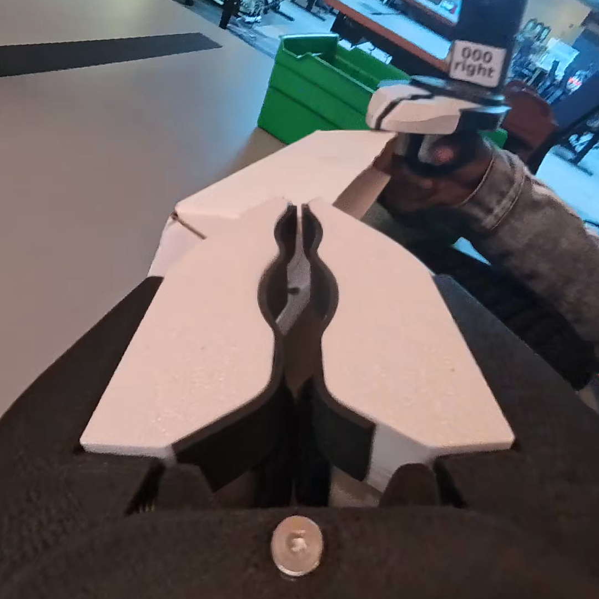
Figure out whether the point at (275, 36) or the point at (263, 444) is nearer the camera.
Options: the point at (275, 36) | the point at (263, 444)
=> the point at (263, 444)
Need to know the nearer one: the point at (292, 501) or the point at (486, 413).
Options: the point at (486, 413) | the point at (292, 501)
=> the point at (486, 413)
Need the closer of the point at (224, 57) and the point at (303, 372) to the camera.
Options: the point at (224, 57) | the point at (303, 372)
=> the point at (303, 372)
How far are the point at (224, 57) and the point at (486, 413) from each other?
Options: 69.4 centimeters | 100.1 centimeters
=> 69.4 centimeters
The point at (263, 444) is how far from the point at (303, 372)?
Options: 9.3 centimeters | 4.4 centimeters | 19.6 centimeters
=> 19.6 centimeters
